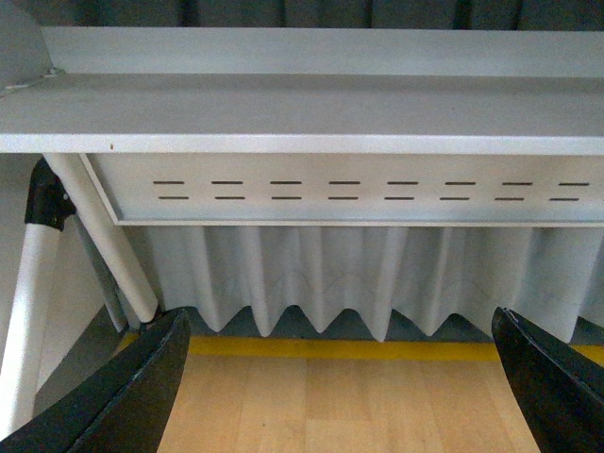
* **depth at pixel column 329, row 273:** 741 millimeters.
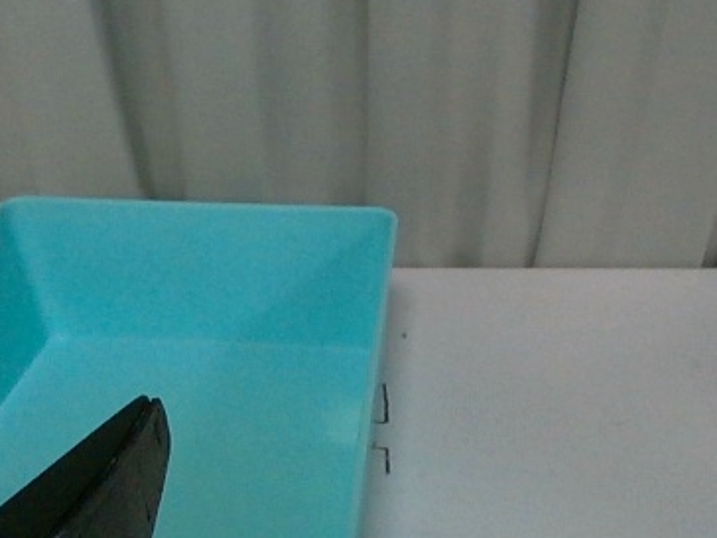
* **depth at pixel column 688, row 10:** 454 millimeters.
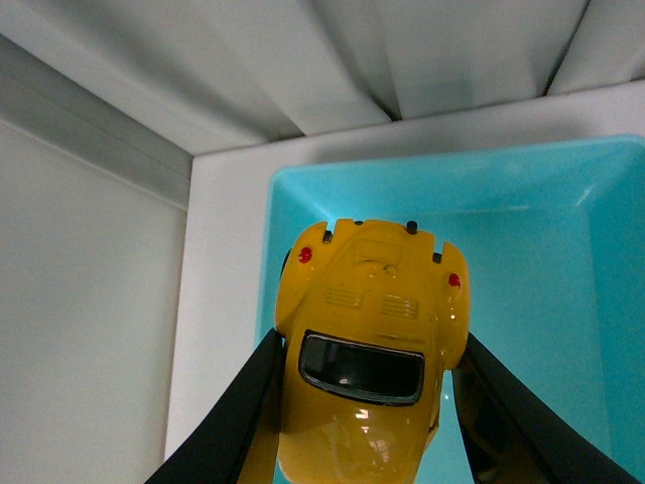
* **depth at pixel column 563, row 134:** 334 millimeters.
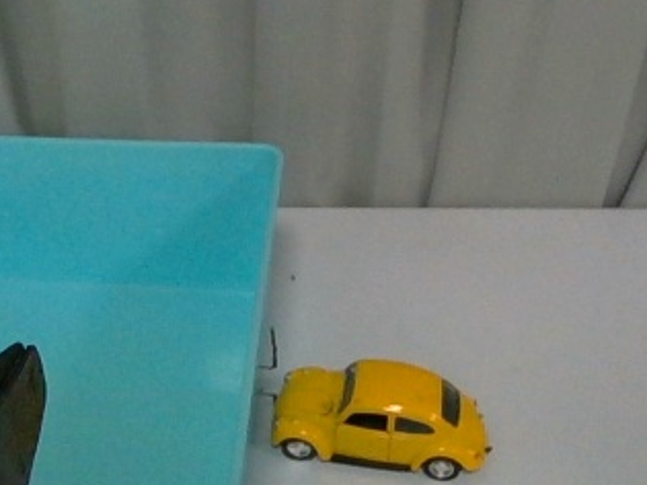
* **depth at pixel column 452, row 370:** 478 millimeters.
